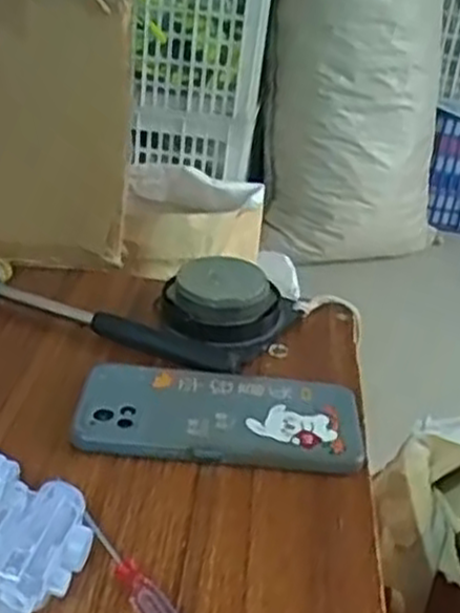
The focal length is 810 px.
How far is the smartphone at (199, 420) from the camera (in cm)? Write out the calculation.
Edge pixels: (76, 407), (364, 433)
Real span parallel to the image plane ≈ 17.2 cm
Span in pixels = √((364 - 76)² + (433 - 407)²) = 289 px
Depth = focal length · real span / span in pixels = 810 · 17.2 / 289 = 48.2 cm
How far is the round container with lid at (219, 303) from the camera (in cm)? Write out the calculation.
Edge pixels: (182, 265), (267, 348)
Real span parallel to the image plane ≈ 8.4 cm
Span in pixels = √((267 - 182)² + (348 - 265)²) = 119 px
Depth = focal length · real span / span in pixels = 810 · 8.4 / 119 = 57.2 cm
